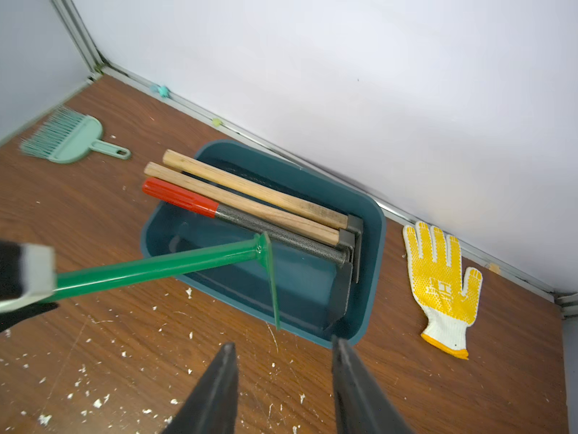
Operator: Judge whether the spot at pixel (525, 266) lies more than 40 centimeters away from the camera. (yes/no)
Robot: Yes.
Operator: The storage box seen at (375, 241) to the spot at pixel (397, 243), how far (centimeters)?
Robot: Approximately 10.0 centimeters.
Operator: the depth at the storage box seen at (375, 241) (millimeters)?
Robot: Approximately 413 millimeters.
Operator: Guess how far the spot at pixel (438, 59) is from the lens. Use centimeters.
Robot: Approximately 30.7 centimeters.
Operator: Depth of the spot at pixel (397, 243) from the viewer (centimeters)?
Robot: Approximately 48.6 centimeters.
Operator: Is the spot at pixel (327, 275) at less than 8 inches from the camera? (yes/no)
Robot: No.
